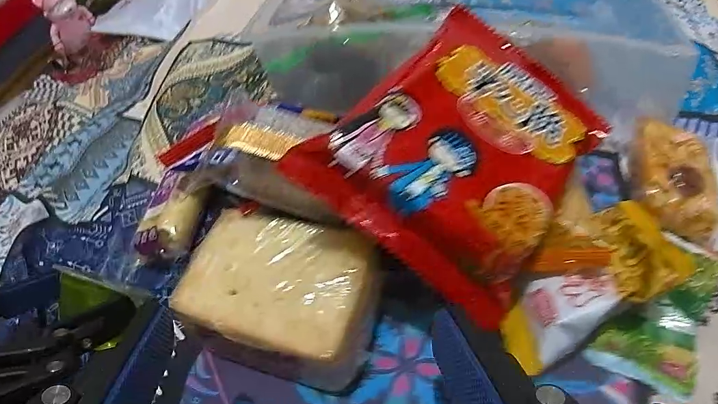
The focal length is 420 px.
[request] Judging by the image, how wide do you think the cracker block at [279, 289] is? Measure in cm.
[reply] 7.9
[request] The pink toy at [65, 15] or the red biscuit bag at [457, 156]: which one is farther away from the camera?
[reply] pink toy
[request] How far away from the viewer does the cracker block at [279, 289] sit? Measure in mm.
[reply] 156
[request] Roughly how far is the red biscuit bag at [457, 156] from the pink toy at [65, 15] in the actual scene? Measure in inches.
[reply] 41.4
